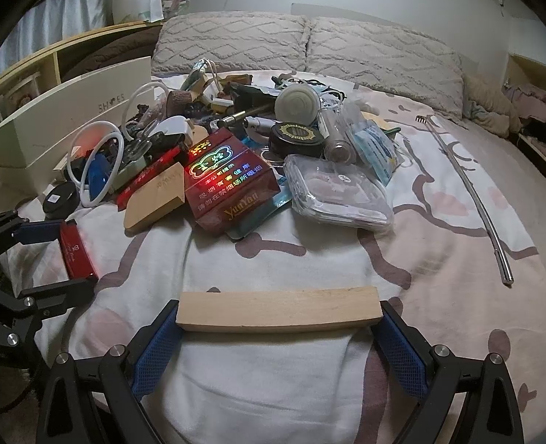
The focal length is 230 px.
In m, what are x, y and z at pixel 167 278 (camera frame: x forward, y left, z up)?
(0.114, 0.059, -0.030)

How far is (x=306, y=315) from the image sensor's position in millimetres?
93

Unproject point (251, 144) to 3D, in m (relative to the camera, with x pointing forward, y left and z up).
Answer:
(0.216, 0.021, 0.077)

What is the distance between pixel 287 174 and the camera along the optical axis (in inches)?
6.04

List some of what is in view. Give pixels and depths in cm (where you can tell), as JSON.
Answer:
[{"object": "pale wooden block", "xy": [280, 308], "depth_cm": 9.6}, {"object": "white shoe box", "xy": [69, 122]}, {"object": "clear plastic case", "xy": [340, 195]}, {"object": "long metal rod", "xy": [484, 217]}]

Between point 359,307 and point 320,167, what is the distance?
0.113 metres

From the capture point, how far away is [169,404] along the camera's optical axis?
6.7 centimetres

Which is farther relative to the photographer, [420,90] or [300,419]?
[420,90]

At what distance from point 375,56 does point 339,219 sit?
0.859m

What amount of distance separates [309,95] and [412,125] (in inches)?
11.95

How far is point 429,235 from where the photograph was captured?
0.144 metres

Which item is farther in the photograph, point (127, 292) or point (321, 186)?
point (321, 186)

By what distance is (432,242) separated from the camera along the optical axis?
5.43 inches

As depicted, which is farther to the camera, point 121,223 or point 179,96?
point 179,96

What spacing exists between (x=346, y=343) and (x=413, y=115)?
0.557m

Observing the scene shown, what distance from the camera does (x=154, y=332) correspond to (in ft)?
0.248

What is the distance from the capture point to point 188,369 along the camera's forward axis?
0.263 feet

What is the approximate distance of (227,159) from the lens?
0.501ft
